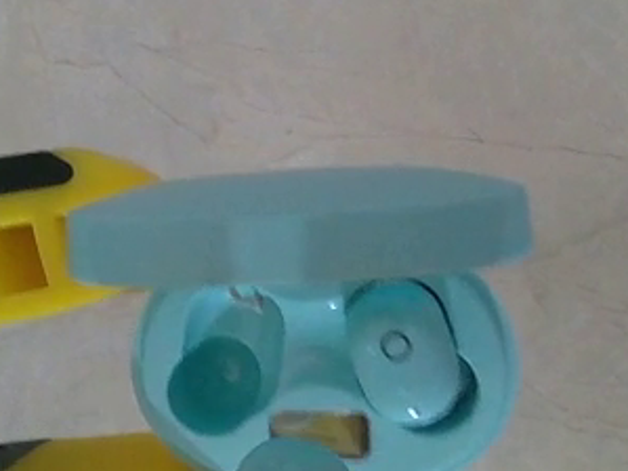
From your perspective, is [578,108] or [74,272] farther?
[578,108]

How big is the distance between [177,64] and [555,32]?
15.4cm

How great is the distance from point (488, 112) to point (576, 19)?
0.044 m

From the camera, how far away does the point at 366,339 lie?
118 mm

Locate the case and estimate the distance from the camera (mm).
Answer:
(456,427), 124 mm

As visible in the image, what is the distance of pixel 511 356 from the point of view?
0.123 m

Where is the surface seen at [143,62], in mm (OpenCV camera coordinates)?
(-74, -75, 356)

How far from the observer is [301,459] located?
9.4cm

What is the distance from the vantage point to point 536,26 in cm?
30.1

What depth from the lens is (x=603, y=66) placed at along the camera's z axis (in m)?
0.294

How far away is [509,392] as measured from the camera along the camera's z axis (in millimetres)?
123

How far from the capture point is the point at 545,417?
1.013ft

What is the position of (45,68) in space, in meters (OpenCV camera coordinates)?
(-0.124, -0.077, 0.373)

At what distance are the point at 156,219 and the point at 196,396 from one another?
0.147ft

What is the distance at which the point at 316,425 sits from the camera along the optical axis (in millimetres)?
126

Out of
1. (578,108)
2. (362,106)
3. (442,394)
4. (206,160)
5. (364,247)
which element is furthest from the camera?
(206,160)

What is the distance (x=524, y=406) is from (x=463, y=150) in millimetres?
98

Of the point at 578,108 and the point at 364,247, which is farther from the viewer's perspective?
the point at 578,108

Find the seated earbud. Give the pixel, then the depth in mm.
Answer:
(410, 350), 117 mm
